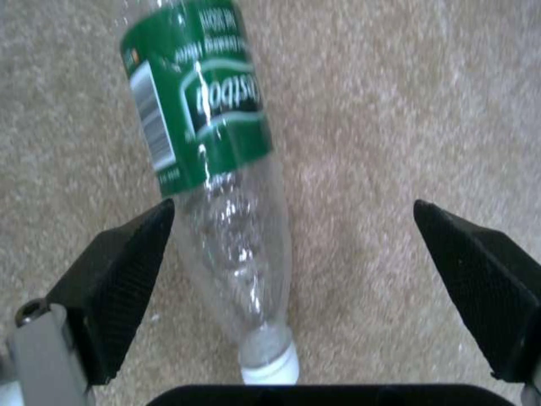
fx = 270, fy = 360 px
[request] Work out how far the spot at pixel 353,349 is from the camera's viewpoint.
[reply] 19.3 centimeters.
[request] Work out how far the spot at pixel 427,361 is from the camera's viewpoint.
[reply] 22.2 centimeters.
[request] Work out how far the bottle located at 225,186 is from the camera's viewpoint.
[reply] 12.5 centimeters.
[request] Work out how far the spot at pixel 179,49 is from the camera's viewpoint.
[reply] 11.7 centimeters.
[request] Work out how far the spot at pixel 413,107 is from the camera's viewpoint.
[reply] 22.1 centimeters.
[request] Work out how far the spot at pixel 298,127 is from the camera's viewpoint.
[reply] 17.9 centimeters.
